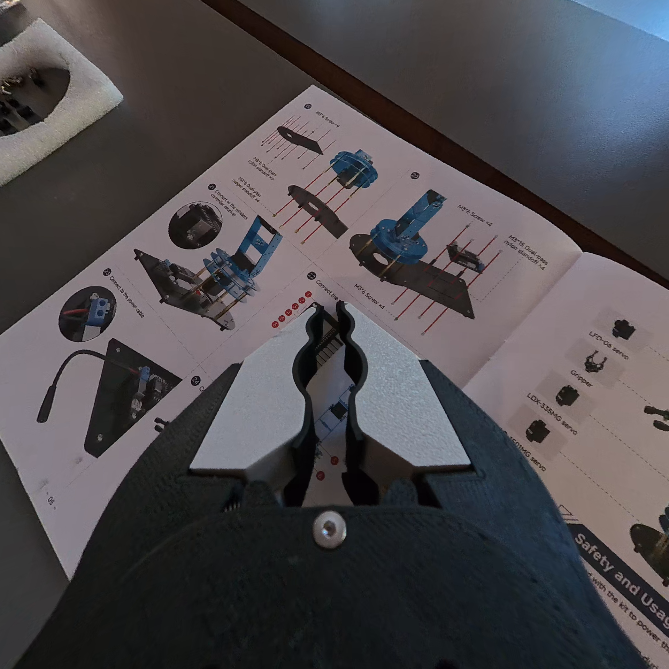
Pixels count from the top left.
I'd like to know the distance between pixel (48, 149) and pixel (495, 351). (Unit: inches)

13.0 in

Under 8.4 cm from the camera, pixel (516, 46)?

no

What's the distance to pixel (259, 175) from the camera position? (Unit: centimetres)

18.4 cm

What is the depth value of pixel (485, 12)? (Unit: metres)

0.212 m

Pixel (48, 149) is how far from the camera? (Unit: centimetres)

20.6 cm

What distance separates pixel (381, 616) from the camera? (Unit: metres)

0.041 m

